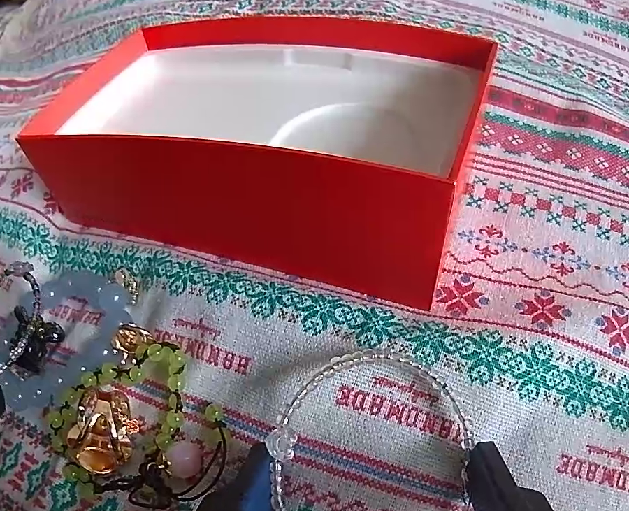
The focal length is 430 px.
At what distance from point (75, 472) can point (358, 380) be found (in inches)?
3.98

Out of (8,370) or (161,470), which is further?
(8,370)

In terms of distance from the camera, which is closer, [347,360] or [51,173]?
[347,360]

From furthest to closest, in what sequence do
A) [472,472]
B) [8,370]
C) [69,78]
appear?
1. [69,78]
2. [8,370]
3. [472,472]

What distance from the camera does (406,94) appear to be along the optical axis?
15.2cm

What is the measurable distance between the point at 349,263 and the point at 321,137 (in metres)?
0.05

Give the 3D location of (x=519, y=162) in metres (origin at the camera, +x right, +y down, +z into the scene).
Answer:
(0.091, -0.046, 0.179)

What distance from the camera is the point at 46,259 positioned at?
0.18 m

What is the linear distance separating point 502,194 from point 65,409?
0.620 ft

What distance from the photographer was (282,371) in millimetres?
128

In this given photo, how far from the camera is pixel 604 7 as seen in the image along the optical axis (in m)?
0.25

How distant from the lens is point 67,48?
1.070 ft

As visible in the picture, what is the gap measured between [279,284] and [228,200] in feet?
0.11

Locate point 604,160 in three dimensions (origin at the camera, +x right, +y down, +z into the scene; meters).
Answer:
(0.135, -0.053, 0.170)

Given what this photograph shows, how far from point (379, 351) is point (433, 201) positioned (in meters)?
0.05

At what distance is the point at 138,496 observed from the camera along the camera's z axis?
11.1cm

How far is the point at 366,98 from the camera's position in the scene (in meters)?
0.16

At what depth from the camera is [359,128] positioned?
0.15 metres

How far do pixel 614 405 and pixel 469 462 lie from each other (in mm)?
54

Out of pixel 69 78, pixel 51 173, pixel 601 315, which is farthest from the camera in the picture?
pixel 69 78

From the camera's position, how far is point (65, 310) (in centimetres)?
16.3

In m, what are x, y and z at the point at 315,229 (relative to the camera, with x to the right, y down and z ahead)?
(0.000, -0.008, 0.125)

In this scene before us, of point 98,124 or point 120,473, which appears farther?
point 98,124
